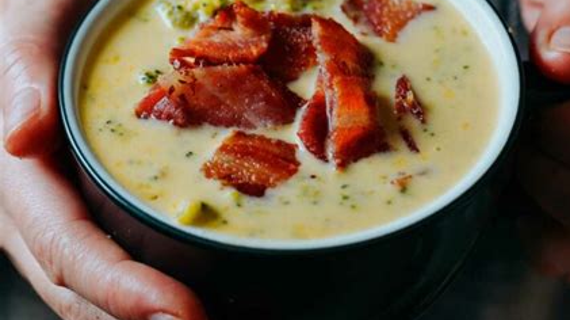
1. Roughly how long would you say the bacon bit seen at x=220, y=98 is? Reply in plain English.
A ruler laid along the bacon bit seen at x=220, y=98 would read about 4.2 cm.
